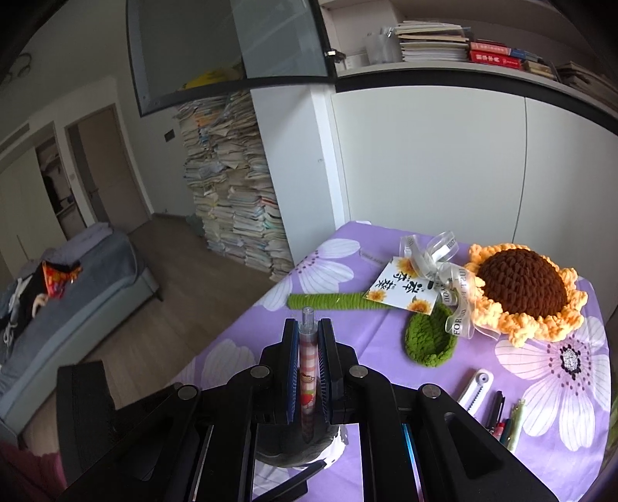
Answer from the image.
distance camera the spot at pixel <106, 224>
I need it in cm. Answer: 147.7 cm
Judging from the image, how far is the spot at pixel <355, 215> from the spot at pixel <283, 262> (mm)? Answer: 515 mm
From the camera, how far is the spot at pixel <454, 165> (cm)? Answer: 46.3 cm
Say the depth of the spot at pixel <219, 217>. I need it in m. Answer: 1.352 m
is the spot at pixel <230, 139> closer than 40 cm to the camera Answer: nope
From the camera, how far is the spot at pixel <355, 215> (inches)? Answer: 29.4 in
